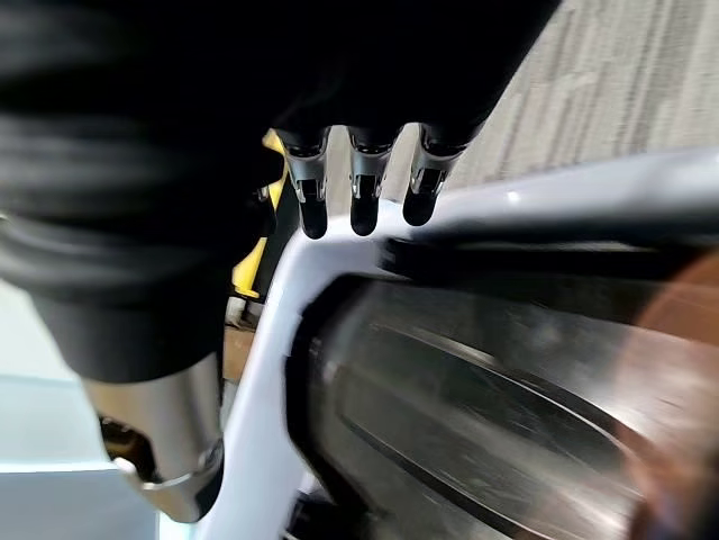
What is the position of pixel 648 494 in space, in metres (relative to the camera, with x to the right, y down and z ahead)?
(0.085, 0.057, 0.097)

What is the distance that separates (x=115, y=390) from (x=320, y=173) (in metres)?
0.110

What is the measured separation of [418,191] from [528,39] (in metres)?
0.066

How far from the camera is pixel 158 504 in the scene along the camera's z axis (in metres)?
0.082

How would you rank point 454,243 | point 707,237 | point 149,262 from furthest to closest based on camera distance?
point 454,243
point 707,237
point 149,262

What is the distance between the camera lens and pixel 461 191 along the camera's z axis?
5.38 inches

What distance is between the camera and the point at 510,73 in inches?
2.84

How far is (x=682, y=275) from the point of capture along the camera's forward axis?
0.103 meters

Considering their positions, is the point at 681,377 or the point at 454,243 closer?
the point at 681,377

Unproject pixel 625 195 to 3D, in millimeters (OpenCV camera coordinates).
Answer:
(77, -25, 96)

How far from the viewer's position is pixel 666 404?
0.325ft

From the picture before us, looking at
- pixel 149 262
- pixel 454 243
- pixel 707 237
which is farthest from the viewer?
pixel 454 243

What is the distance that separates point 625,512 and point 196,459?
11.7 centimetres

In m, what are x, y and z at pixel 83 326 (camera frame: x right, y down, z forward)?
(-0.039, 0.006, 0.054)

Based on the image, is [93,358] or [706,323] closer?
[93,358]

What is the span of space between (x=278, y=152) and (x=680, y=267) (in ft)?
0.393

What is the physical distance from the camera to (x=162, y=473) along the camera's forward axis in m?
0.076

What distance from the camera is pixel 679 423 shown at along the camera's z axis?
0.096 meters

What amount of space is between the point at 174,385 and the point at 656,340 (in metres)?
0.129

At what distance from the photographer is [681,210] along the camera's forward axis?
0.292 ft

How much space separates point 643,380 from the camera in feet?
0.342

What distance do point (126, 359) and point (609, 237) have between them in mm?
127

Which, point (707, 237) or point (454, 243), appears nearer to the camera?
point (707, 237)
